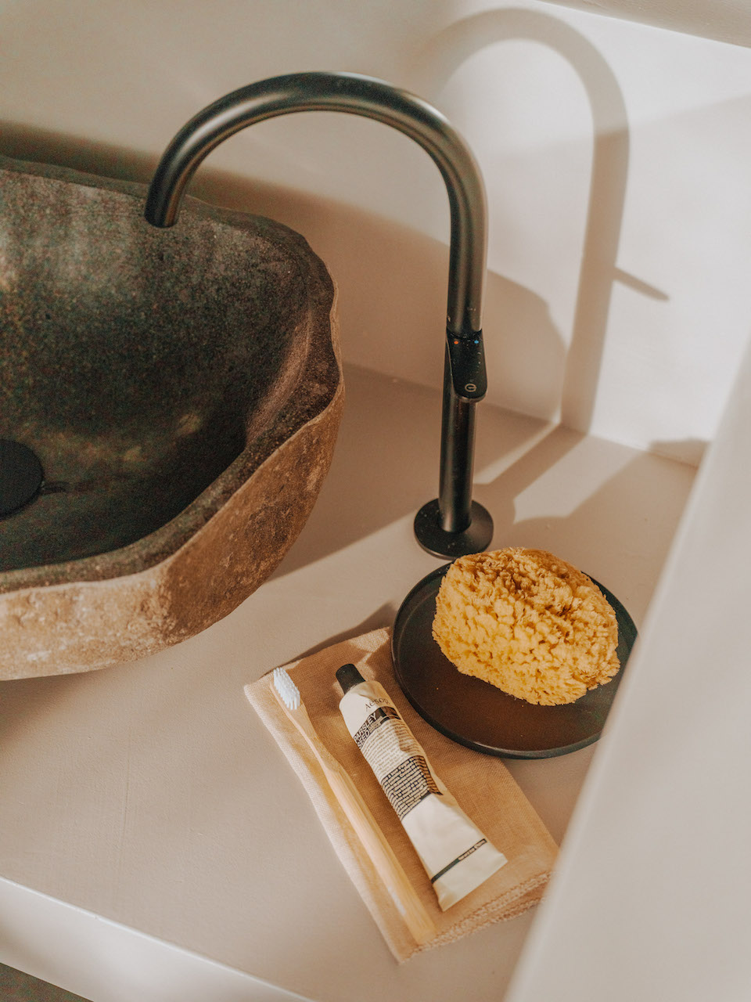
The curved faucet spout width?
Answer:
About 168 mm.
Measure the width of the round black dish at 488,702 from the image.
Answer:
About 127 mm.
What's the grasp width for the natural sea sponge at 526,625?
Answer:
About 104 mm.
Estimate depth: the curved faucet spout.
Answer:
About 617 mm.
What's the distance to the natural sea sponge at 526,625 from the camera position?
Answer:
About 616 mm.
